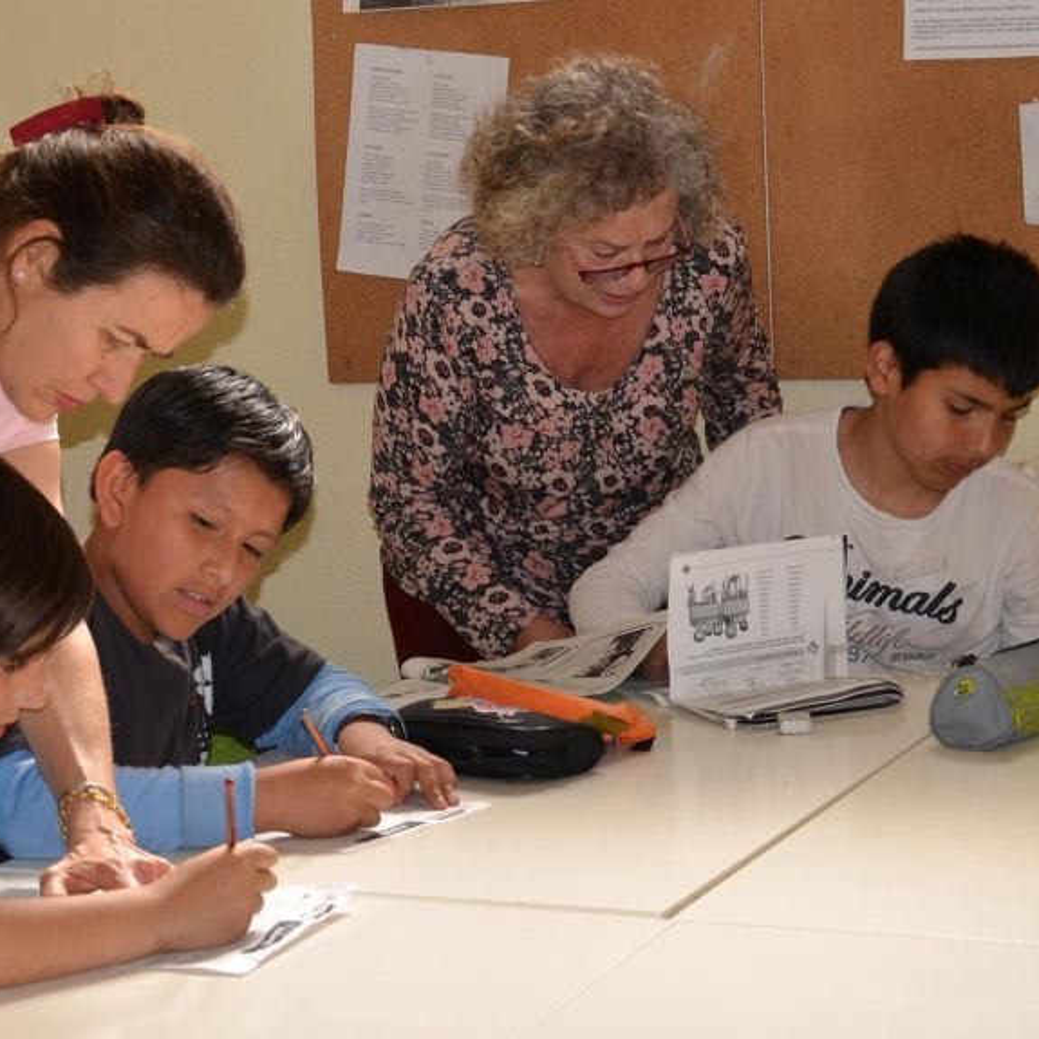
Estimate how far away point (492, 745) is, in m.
2.070
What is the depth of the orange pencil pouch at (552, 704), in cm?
218.6
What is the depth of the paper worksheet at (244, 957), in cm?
155.2
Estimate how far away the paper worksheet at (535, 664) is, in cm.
246.1
